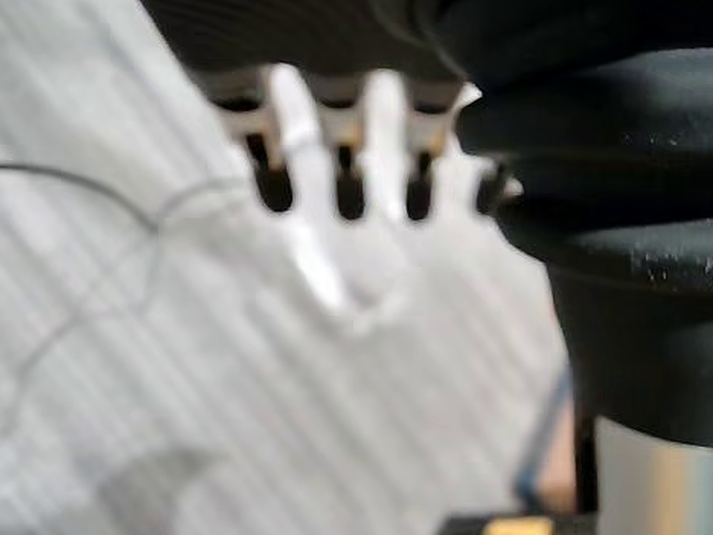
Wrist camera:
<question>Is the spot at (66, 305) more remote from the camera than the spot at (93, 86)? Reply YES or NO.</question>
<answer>NO</answer>
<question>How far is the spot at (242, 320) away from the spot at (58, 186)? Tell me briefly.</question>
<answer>I'd say 29.0 centimeters.</answer>
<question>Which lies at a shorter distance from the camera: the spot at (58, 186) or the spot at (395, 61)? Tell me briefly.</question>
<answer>That would be the spot at (395, 61).</answer>
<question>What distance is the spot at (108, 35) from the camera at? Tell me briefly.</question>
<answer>Depth: 75.3 centimeters.</answer>
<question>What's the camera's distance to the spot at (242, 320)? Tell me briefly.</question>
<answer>68.6 centimeters.</answer>
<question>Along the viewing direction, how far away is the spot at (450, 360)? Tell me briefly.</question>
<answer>Maybe 88.8 centimeters.</answer>
